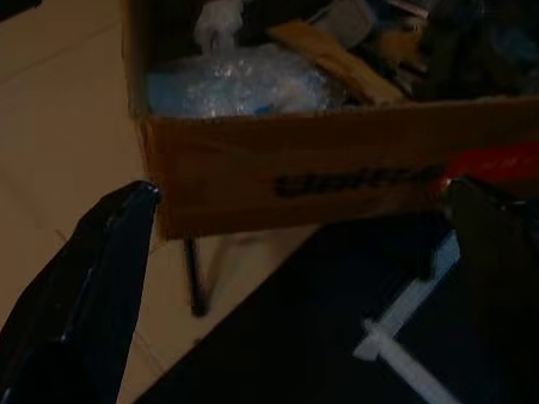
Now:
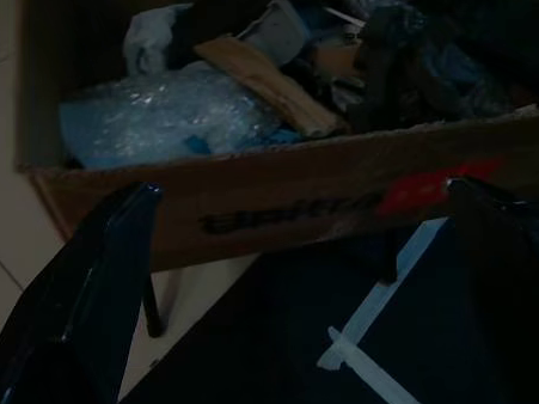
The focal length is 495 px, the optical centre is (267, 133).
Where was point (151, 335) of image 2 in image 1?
[193, 314]
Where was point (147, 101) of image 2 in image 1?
[227, 73]
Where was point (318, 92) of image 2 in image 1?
[383, 73]
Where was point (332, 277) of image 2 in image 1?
[370, 271]
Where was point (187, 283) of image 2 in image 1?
[228, 269]
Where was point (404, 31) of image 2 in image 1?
[470, 16]
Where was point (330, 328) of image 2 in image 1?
[366, 319]
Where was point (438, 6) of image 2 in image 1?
[495, 0]
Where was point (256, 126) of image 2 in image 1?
[327, 98]
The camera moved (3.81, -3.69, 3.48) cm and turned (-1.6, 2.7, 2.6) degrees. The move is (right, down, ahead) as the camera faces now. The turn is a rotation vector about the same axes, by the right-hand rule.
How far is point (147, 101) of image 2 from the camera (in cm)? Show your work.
Match in image 1: (227, 73)
Lens distortion: small
Corrected for the turn = (227, 73) rotated by (1.6, -2.7, -2.6) degrees = (200, 61)
Shift in x = 200 - 147 = 53 px
Pixels from centre = 200 - 267 = -67 px
Depth = (focal length · move right - pixels from centre · move ahead) / shift = (495 · 3.81 - (-67) · 3.48) / 53 = (1885.95 - (-233.16)) / 53 = 2119.11 / 53 = 40.0 cm
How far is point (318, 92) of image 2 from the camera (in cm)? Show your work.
Match in image 1: (383, 73)
Lens distortion: small
Corrected for the turn = (383, 73) rotated by (1.6, -2.7, -2.6) degrees = (356, 55)
Shift in x = 356 - 318 = 38 px
Pixels from centre = 356 - 267 = 89 px
Depth = (focal length · move right - pixels from centre · move ahead) / shift = (495 · 3.81 - 89 · 3.48) / 38 = (1885.95 - 309.72) / 38 = 1576.23 / 38 = 41.5 cm
